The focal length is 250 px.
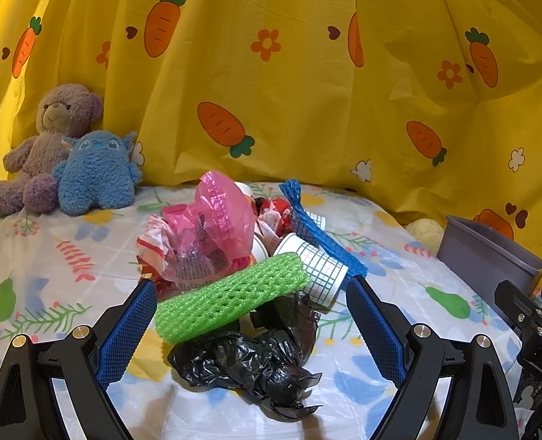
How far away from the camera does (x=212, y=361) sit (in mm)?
174

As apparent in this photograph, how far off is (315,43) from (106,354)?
0.561m

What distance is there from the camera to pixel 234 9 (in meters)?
0.426

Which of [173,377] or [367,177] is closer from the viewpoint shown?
[173,377]

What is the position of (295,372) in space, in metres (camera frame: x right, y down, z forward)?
(0.020, 0.110, 0.157)

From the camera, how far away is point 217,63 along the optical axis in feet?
1.588

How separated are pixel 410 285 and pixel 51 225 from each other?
60.2 centimetres

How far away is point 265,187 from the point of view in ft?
1.897

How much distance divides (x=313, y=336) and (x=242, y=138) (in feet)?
1.642

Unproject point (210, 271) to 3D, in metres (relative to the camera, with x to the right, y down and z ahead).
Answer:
(-0.046, 0.039, 0.185)

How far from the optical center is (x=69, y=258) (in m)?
0.269

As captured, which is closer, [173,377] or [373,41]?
[173,377]

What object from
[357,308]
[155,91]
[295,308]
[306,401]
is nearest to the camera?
[357,308]

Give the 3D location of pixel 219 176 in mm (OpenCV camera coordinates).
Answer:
(-38, -33, 184)

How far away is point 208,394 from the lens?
15.7 centimetres

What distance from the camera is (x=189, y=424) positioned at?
130 millimetres

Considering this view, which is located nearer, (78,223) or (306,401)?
(306,401)

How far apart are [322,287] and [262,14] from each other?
23.24 inches

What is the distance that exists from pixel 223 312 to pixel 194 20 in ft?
1.640

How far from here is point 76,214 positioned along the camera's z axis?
0.368m

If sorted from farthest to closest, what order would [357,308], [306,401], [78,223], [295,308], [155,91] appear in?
[155,91] → [78,223] → [295,308] → [306,401] → [357,308]

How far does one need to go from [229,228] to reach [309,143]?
0.425 meters

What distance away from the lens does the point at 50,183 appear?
0.335 m
